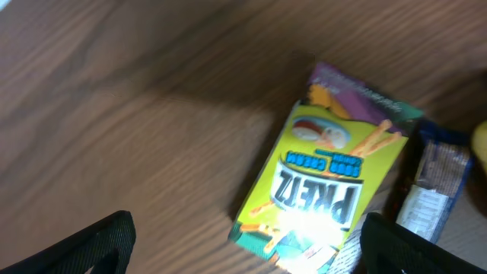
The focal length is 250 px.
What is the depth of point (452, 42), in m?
0.184
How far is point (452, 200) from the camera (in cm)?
17.3
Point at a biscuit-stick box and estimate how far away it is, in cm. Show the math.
Location: (342, 140)
Endpoints: (274, 147), (369, 200)
Size in pixels = √((369 − 274)² + (200 − 147)²) = 109 px
Real size ≈ 7.9 cm
Depth = focal length × real size / size in pixels = 250 × 7.9 / 109 = 18.1 cm
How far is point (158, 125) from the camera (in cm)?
22.1
